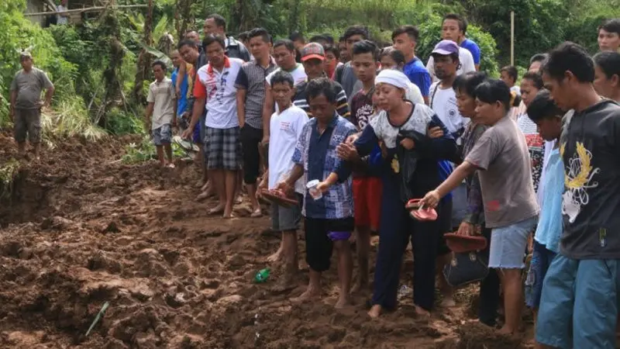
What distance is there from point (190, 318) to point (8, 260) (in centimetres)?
259

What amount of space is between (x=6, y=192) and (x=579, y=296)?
10.4 metres

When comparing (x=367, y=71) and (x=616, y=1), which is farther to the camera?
(x=616, y=1)

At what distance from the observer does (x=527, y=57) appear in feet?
76.0

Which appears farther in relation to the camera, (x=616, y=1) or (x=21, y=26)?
(x=616, y=1)

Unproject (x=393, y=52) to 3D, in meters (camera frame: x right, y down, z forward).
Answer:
(0.66, -0.97, 6.68)

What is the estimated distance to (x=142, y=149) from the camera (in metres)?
13.9

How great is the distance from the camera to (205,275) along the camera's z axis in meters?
7.88

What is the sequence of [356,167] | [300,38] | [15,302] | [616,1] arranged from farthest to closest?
[616,1] > [300,38] > [15,302] > [356,167]

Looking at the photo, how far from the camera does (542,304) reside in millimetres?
4371

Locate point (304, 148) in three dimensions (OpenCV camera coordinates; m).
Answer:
(-0.05, -0.20, 6.57)

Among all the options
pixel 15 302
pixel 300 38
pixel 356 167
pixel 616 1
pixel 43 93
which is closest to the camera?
pixel 356 167

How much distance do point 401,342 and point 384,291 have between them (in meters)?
0.46

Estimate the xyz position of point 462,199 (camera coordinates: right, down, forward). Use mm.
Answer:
(1181, 195, 6512)

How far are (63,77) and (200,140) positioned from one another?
8336mm

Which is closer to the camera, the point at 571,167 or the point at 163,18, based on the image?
the point at 571,167

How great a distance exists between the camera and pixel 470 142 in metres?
5.74

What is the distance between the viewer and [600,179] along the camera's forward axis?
13.3ft

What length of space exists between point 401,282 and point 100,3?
630 inches

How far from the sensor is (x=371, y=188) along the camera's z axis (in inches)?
252

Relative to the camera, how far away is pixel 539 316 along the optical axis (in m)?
4.41

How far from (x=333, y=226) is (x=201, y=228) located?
9.87 ft

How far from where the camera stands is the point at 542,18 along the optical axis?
2355 cm
